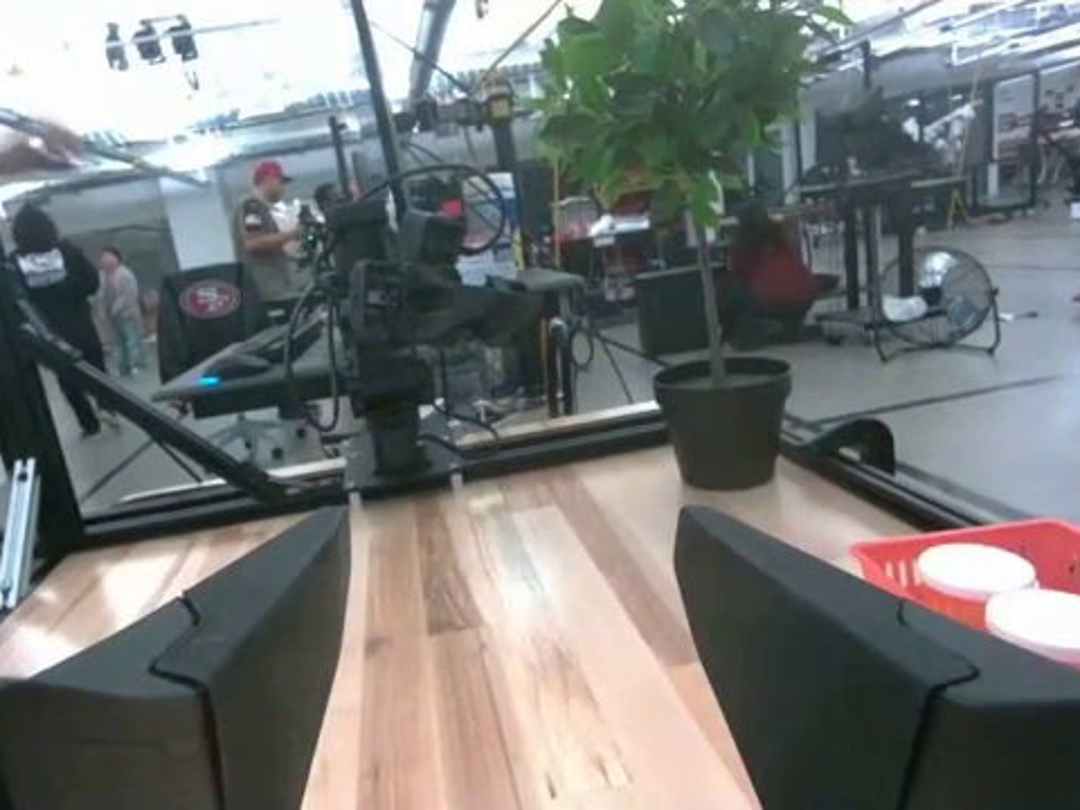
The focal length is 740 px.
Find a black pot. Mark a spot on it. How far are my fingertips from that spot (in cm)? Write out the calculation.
Where the fingertips would meet: pixel (517, 535), depth: about 10.9 cm
Black pot: pixel (725, 419), depth: about 61.3 cm
Ahead = object depth - fingertip depth = 61.3 - 10.9 = 50.4 cm
Right of the fingertips: about 22.4 cm
Down from the fingertips: about -1.1 cm
Total distance = sqrt(ahead^2 + right^2 + down^2) = sqrt(50.4^2 + 22.4^2 + (-1.1)^2) = 55.2 cm
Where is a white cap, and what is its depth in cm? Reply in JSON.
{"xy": [975, 572], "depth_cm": 34.1}
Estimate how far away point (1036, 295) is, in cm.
418.4
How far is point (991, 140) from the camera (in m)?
4.285
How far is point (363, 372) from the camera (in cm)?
72.3
